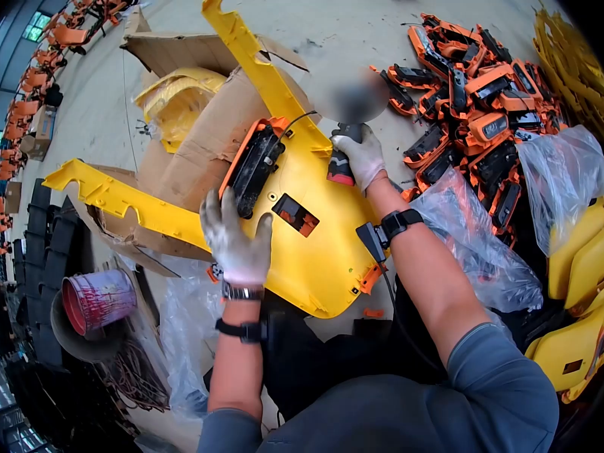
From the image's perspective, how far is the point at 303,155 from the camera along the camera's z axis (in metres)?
0.497

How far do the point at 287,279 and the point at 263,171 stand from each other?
0.228 meters

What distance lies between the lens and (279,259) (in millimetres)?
494

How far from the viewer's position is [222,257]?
1.079 ft

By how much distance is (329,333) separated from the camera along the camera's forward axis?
0.882 metres

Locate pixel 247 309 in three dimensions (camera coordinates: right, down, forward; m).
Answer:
(-0.084, 0.130, 0.342)

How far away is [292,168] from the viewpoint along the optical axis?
0.506m

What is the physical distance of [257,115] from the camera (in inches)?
17.53

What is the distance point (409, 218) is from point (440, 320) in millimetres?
156

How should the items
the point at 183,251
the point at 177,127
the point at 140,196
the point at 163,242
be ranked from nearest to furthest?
the point at 140,196, the point at 163,242, the point at 183,251, the point at 177,127

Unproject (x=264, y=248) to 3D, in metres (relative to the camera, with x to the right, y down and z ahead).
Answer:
(-0.057, 0.033, 0.345)

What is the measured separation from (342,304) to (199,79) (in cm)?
80.6

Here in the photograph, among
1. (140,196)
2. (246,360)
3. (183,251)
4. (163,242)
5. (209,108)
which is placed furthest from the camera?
(183,251)

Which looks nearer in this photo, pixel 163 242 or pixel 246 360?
pixel 246 360

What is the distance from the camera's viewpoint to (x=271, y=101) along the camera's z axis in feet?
1.389

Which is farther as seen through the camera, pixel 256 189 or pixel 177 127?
pixel 177 127

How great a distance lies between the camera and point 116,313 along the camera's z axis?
2.630 feet

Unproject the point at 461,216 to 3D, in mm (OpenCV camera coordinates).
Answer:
(541, -36, 647)

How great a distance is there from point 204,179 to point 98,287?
88.8cm

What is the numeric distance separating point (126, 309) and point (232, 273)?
1.012m

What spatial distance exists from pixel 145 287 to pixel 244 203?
3.358ft

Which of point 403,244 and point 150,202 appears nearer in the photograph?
point 403,244

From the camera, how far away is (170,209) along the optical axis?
1.319 feet
